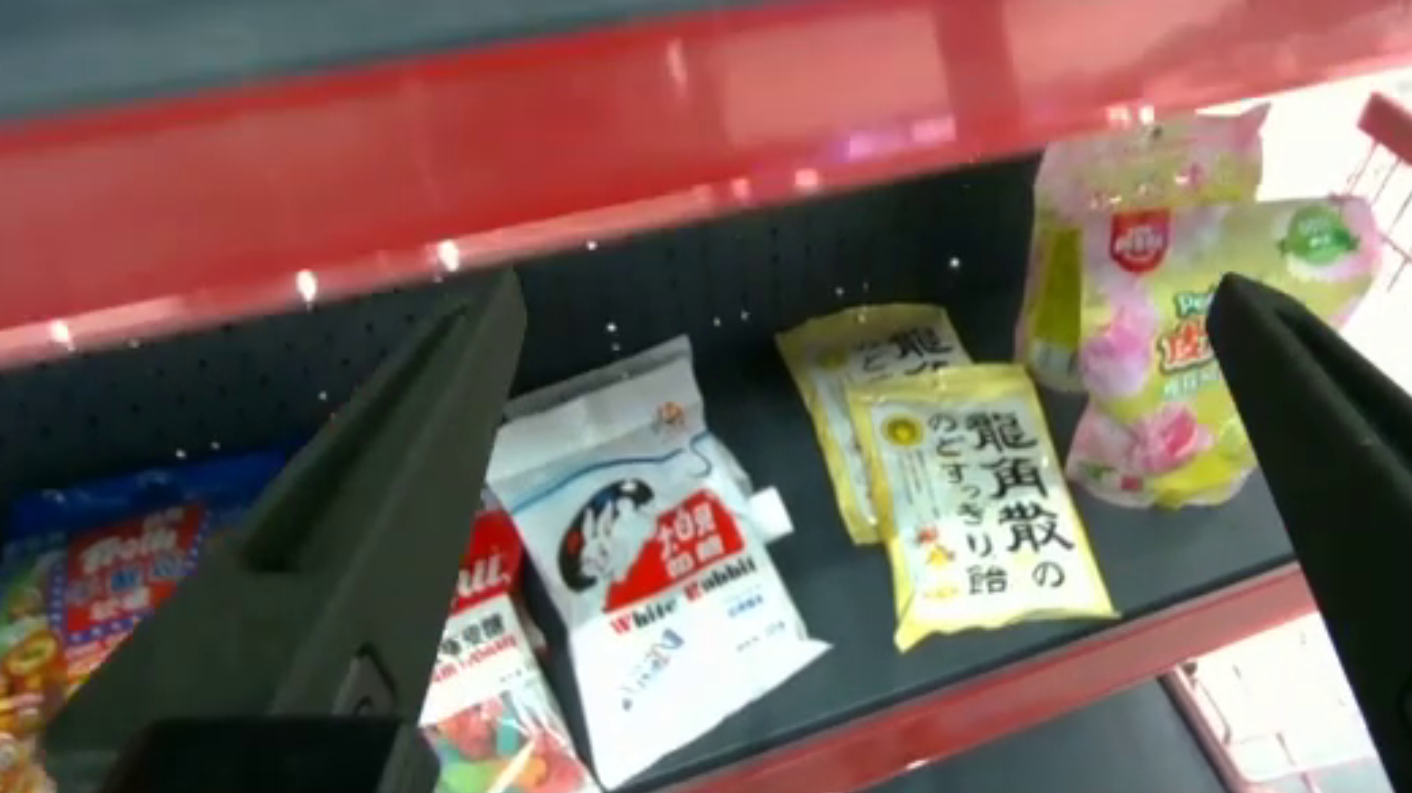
[request] Quick check: the flat snack bags wider than 70 mm? (yes/no)
[reply] yes
